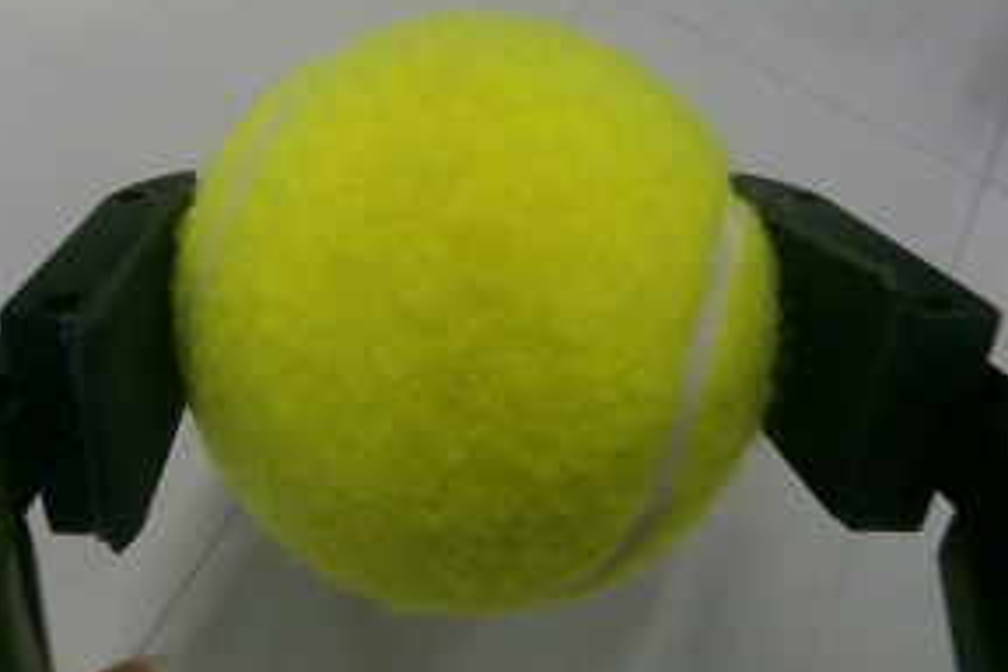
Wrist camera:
Operator: please estimate depth for the tennis ball
Give it in cm. Return JSON.
Robot: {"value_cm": 7.3}
Operator: Compared to 20 cm, is the tennis ball wider? Return JSON.
Robot: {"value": false}
